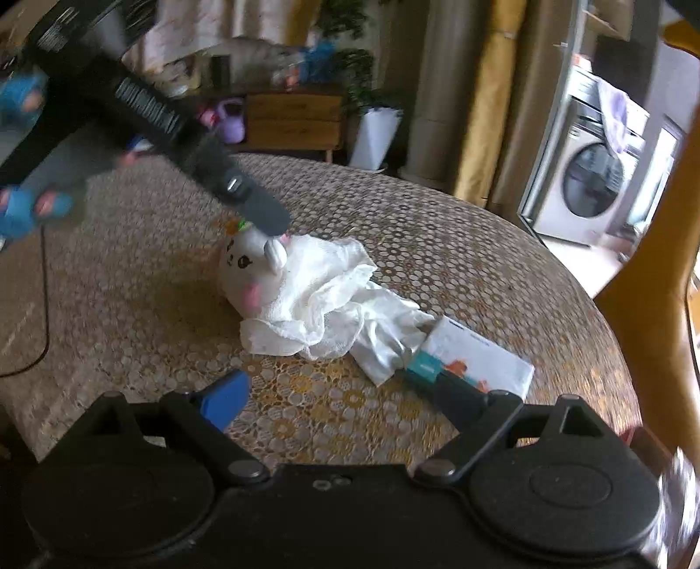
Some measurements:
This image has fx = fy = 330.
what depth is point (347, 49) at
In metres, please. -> 1.384 metres
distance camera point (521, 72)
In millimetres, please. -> 1053 millimetres
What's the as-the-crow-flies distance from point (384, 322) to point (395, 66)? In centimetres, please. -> 171.4 centimetres
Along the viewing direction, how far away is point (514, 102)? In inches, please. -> 45.9 inches
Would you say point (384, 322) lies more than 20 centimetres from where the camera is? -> yes
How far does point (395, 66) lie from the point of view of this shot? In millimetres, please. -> 1424 millimetres
